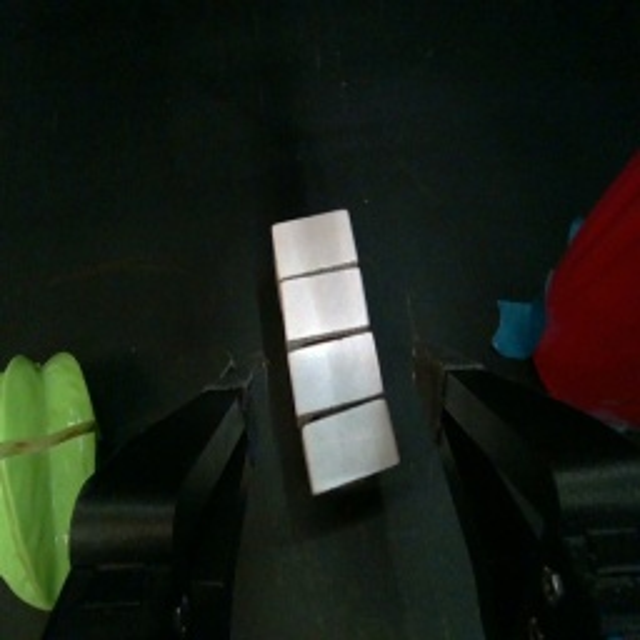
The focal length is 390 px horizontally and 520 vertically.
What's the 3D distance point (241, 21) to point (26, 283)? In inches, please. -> 7.1 inches
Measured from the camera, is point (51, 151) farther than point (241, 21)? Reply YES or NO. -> NO
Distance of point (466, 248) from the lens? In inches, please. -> 8.8 inches
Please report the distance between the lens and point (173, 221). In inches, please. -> 8.5 inches
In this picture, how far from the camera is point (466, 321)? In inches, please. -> 8.3 inches
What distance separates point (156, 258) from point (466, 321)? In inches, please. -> 6.6 inches
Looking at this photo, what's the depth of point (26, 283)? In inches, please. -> 7.9 inches
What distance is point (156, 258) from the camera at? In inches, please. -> 8.2 inches
